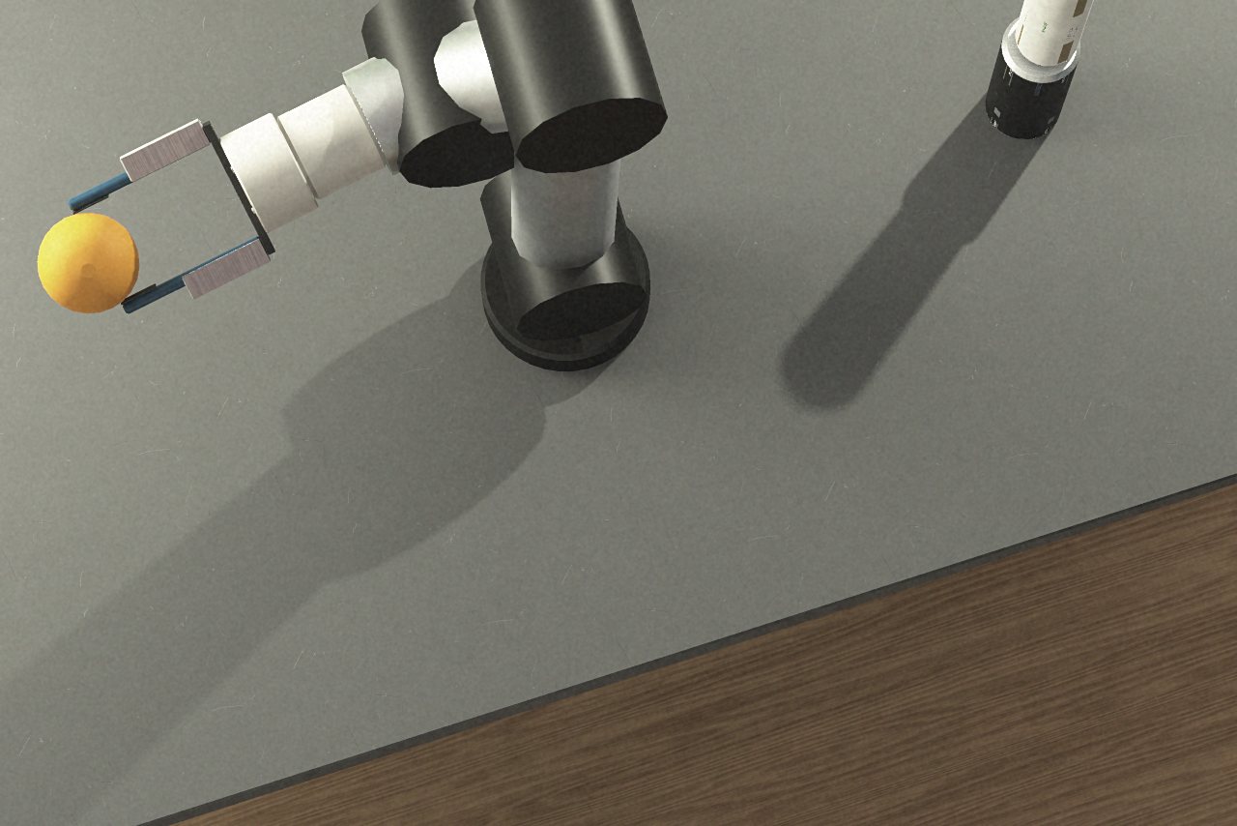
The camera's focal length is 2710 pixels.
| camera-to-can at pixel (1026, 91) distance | 228 centimetres |
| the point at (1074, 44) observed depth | 223 centimetres |
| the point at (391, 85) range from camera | 198 centimetres |
